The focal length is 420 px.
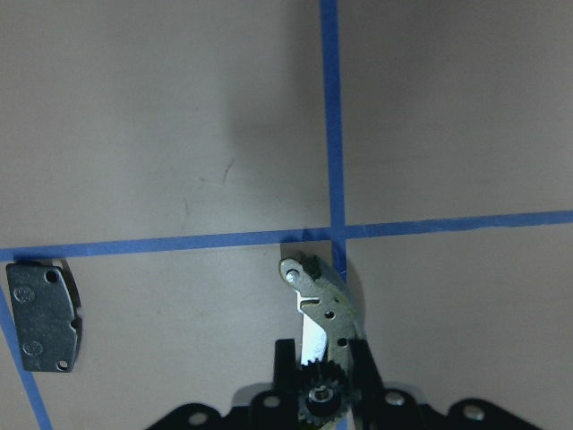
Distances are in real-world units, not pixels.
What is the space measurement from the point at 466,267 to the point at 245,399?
202 mm

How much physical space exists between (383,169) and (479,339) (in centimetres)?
16.6

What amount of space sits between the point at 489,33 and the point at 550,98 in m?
0.06

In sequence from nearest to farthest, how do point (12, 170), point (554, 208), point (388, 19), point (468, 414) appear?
1. point (468, 414)
2. point (388, 19)
3. point (12, 170)
4. point (554, 208)

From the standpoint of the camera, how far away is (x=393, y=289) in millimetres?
308

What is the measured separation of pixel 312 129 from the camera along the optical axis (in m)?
0.26

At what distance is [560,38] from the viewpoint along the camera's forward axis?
24.9 centimetres

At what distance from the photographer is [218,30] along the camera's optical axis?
0.780 feet

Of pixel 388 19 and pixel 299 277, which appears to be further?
pixel 299 277

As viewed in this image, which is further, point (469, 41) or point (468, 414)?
point (469, 41)

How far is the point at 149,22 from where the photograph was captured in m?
0.23

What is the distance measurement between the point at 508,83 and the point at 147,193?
238mm

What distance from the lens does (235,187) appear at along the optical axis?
0.27m

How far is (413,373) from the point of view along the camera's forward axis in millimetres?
338

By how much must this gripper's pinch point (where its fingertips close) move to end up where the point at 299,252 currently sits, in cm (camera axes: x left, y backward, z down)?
(0.5, -13.2, -3.3)

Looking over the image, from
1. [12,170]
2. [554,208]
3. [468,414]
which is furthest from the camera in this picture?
[554,208]

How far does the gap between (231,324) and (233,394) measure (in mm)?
68

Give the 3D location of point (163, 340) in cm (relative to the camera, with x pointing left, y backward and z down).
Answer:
(9.5, -31.4, 9.4)

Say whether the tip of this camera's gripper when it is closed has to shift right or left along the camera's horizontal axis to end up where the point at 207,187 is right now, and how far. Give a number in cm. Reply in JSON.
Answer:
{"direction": "left", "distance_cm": 6.6}

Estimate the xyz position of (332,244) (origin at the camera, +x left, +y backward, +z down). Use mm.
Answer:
(-31, -291, 19)

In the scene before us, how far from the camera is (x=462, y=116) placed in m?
0.26

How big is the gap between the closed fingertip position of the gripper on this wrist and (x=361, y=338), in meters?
0.13

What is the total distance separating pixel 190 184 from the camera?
0.885 feet

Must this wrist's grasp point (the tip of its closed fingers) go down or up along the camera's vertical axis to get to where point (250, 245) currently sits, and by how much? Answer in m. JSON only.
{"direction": "up", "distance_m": 0.038}

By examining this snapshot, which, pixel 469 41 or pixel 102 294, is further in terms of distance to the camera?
pixel 102 294

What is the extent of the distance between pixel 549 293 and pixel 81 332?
0.35m

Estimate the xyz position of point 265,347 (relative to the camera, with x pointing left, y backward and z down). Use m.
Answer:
(0.018, -0.321, 0.101)
